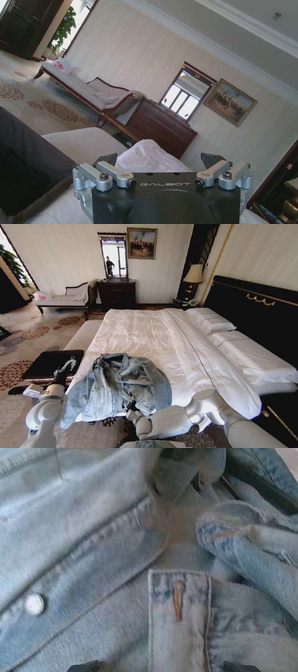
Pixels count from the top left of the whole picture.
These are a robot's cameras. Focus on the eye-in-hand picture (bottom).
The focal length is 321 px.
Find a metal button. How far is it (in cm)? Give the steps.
Location: (35, 603)
Edge pixels: (25, 600), (46, 607)
Size in the image = sqrt((46 - 25)**2 + (607 - 600)**2) = 22 px
Physical size ~ 1.6 cm
Depth = focal length * physical size / size in the image = 321 * 1.6 / 22 = 23.3 cm
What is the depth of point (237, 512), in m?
0.397
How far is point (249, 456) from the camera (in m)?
0.428
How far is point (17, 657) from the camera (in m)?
0.224
